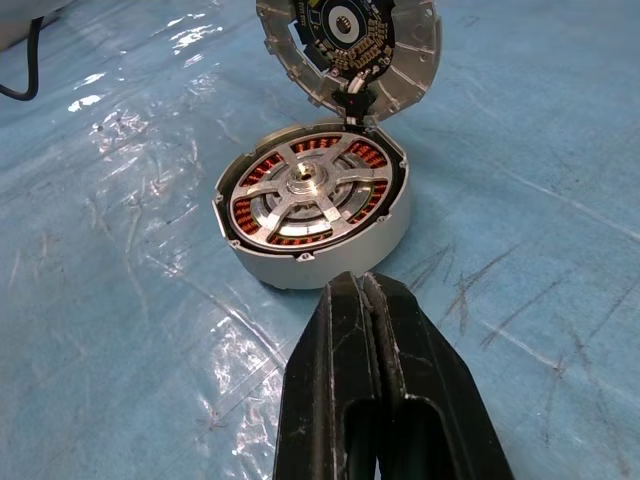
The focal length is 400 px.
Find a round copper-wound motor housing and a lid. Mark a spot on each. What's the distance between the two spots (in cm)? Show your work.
Round copper-wound motor housing: pixel (312, 207), depth ~ 17.6 cm
Lid: pixel (370, 54), depth ~ 17.2 cm
Difference in the image plane ~ 7.2 cm
Depth difference = 17.6 - 17.2 = 0.4 cm
Distance = sqrt(difference in the image plane**2 + depth difference**2) = sqrt(7.2**2 + 0.4**2) = 7.2 cm
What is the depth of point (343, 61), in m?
0.184
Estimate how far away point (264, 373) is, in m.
0.167
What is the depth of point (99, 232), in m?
0.258
